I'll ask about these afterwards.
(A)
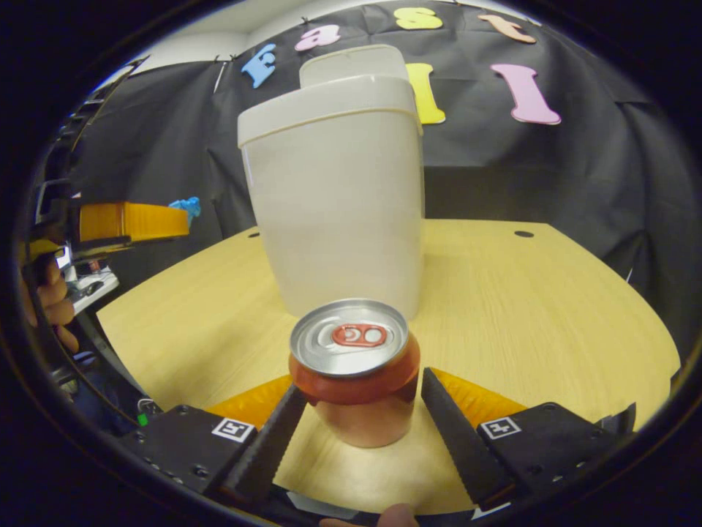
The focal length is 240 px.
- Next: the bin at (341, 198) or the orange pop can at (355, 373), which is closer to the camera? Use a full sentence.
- Of the bin at (341, 198) and the orange pop can at (355, 373), the camera is closer to the orange pop can.
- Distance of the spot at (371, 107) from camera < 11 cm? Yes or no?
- No
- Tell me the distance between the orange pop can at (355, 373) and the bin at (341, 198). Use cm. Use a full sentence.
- A straight line from the orange pop can at (355, 373) to the bin at (341, 198) would be 18.3 cm long.
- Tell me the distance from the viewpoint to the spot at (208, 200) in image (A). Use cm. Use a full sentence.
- The depth at the spot at (208, 200) in image (A) is 98.4 cm.
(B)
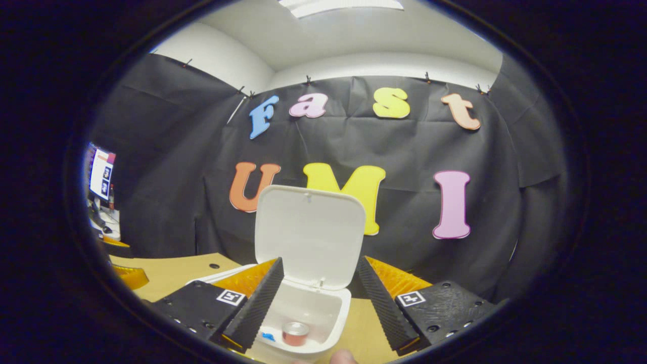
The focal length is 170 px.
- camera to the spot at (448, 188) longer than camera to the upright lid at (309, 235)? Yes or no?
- Yes
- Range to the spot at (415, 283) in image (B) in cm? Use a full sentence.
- The distance between the lens and the spot at (415, 283) in image (B) is 8.2 cm.
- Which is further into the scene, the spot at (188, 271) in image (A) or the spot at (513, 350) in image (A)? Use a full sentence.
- Between the spot at (513, 350) in image (A) and the spot at (188, 271) in image (A), the one that lies farther from the camera is the spot at (188, 271) in image (A).
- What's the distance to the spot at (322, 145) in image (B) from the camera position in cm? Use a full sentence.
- The camera is separated from the spot at (322, 145) in image (B) by 70.7 cm.
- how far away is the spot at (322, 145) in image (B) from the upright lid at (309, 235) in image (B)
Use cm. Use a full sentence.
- In the real scene, the upright lid at (309, 235) in image (B) and the spot at (322, 145) in image (B) are separated by 54.7 cm, point to point.
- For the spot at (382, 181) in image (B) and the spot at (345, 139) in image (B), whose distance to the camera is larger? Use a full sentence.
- Comparing the spot at (345, 139) in image (B) and the spot at (382, 181) in image (B), the more distant object is the spot at (345, 139) in image (B).
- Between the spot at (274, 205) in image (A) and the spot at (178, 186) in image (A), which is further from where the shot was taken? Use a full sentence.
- Of the spot at (178, 186) in image (A) and the spot at (274, 205) in image (A), the more remote from the camera is the spot at (178, 186) in image (A).
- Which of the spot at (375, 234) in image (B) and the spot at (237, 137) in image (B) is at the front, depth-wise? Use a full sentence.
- The spot at (375, 234) in image (B) and the spot at (237, 137) in image (B) differ in depth, and the closer of them is the spot at (375, 234) in image (B).
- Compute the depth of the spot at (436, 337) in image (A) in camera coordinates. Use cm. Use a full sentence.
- By my estimate, the spot at (436, 337) in image (A) is 23.2 cm from the camera.
